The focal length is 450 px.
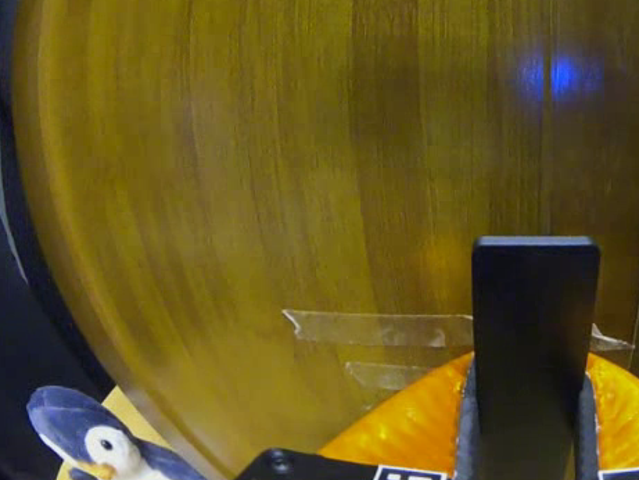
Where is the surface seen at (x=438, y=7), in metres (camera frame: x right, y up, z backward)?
(0.031, 0.080, -0.115)

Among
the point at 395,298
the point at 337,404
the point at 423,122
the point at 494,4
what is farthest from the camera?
the point at 337,404

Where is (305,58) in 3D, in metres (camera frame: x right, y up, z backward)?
(-0.009, 0.065, -0.138)

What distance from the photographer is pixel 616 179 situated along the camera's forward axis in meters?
0.12

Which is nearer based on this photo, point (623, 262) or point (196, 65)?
point (623, 262)

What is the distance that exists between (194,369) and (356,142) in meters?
0.16

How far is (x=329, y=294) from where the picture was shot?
0.564 ft

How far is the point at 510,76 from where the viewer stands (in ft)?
0.38

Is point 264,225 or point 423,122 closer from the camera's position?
point 423,122

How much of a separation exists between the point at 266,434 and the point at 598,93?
24.5 cm

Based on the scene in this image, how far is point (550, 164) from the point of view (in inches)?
4.84

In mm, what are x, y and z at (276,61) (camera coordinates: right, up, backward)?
(-19, 65, -142)

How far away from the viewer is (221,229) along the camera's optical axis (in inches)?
7.02

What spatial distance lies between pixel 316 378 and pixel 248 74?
0.14 metres

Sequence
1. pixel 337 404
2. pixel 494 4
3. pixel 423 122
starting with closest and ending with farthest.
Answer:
1. pixel 494 4
2. pixel 423 122
3. pixel 337 404

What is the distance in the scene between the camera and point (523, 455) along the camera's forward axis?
129 millimetres

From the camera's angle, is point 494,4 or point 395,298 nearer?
point 494,4

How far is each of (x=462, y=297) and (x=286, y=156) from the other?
0.273ft

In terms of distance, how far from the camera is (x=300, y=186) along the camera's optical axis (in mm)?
158

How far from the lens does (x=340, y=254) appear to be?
0.536ft

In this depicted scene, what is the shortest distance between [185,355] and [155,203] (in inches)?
3.52

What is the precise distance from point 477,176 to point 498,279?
0.149 ft

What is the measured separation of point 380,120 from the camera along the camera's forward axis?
0.14m
